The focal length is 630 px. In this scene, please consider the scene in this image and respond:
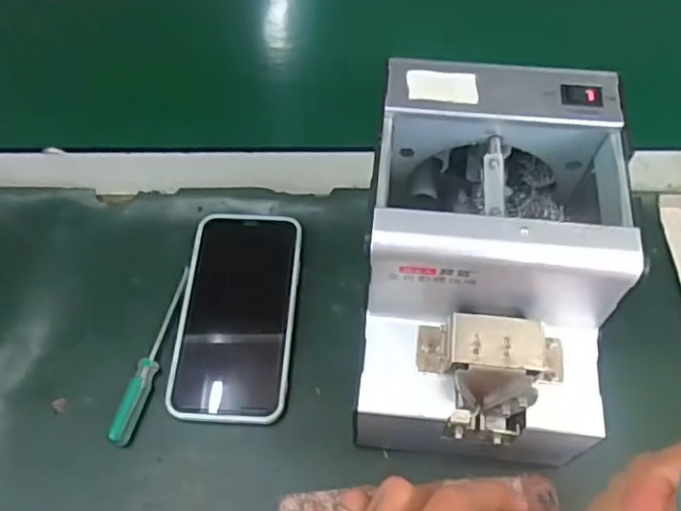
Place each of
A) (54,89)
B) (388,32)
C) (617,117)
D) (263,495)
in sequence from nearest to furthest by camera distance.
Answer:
(617,117)
(263,495)
(388,32)
(54,89)

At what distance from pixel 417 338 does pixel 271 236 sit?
0.504ft

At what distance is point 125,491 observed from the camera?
0.38m

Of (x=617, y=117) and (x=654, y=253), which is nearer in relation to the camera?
(x=617, y=117)

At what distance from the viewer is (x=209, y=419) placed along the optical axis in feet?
1.28

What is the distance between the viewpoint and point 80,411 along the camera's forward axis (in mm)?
398

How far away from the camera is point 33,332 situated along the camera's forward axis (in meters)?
0.42

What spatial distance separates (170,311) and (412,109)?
0.21 meters

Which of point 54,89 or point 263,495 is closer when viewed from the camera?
point 263,495

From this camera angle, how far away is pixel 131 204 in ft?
1.53

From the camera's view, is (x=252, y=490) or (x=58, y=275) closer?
(x=252, y=490)

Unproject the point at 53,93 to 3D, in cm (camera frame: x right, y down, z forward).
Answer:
(-56.8, -32.0, 124.1)

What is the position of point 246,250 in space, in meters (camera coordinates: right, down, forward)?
(-0.066, -0.004, 0.439)

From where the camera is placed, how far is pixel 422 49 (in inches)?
27.52

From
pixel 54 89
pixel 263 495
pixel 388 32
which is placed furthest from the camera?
pixel 54 89

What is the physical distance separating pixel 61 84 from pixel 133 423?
104.1 centimetres

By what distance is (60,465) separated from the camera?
15.17 inches

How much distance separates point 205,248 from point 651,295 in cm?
31.0

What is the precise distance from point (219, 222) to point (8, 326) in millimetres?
158

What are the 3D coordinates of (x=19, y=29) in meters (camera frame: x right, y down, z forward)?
(-0.591, -0.416, 1.156)

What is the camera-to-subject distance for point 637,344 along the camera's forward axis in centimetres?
41.7

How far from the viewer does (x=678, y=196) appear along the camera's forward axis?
1.512 ft

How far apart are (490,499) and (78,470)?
247 mm
